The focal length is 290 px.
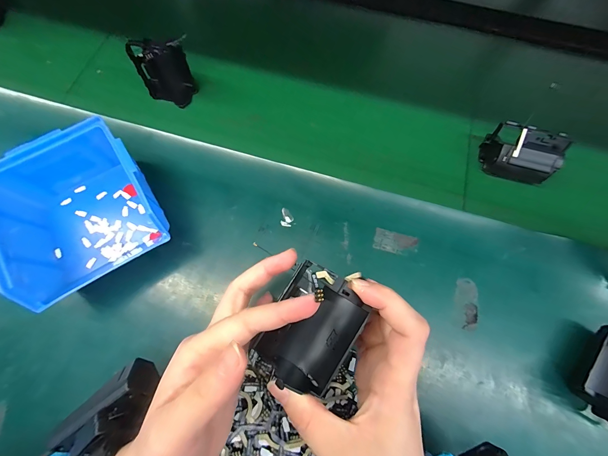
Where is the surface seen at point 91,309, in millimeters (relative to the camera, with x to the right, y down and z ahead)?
(-202, 77, 277)

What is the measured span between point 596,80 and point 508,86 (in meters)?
0.114

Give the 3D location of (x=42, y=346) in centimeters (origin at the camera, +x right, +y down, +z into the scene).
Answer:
(-23.7, 10.7, 26.4)

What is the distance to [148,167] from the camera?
1.060ft

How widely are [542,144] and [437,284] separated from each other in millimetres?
186

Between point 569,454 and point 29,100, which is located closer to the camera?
point 569,454

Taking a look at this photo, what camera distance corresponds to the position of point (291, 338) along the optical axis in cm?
19.7

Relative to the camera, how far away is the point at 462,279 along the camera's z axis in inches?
11.31

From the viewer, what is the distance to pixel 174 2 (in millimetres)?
547

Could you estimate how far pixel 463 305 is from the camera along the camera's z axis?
279 mm

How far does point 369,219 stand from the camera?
1.003 feet

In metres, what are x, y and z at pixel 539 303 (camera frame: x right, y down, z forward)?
(0.232, 0.074, 0.287)

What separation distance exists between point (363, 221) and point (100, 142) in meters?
0.275

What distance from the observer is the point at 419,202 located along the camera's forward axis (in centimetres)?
30.6

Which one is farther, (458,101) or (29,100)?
(458,101)

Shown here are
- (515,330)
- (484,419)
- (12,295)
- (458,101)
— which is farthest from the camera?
(458,101)

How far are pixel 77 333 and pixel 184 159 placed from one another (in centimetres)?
19.8

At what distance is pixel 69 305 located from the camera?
0.274 m

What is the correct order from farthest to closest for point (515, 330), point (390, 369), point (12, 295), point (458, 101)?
1. point (458, 101)
2. point (515, 330)
3. point (12, 295)
4. point (390, 369)

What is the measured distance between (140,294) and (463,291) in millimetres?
314

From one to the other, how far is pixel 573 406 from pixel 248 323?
303 mm

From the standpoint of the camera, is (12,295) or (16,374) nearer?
(12,295)

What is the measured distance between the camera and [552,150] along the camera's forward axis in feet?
0.997
